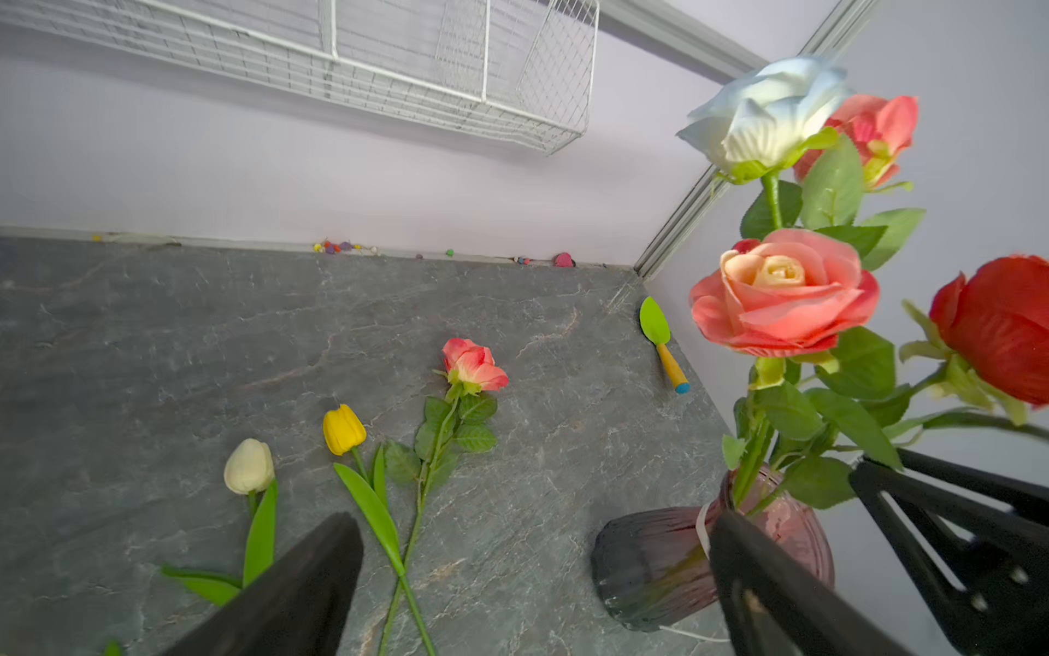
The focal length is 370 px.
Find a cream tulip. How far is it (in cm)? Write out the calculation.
Position in the image: (248, 466)
Opposite edges: (231, 453), (269, 483)
Size in the image = sqrt((269 - 231)^2 + (483 - 453)^2) = 48 px
Actual size ≈ 4.2 cm
Depth = focal length * actual size / size in the image = 370 * 4.2 / 48 = 32.4 cm
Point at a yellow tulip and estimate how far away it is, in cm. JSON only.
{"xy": [343, 428], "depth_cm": 36.9}
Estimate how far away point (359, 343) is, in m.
0.469
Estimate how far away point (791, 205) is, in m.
0.242
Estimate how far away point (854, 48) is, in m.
0.536
